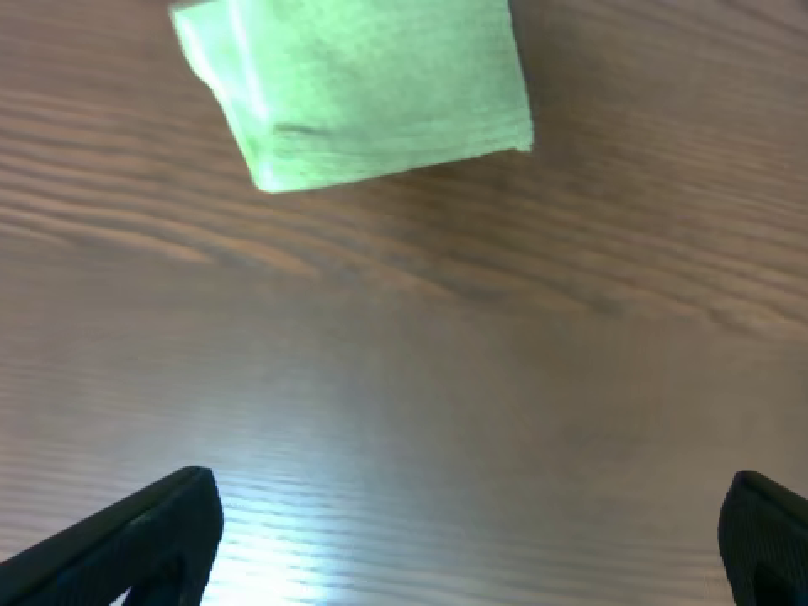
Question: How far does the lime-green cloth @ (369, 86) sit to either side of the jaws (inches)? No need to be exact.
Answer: left: 2 in

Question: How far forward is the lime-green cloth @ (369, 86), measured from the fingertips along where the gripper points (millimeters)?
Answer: around 240 mm

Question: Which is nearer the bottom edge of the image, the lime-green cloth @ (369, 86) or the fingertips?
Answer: the fingertips

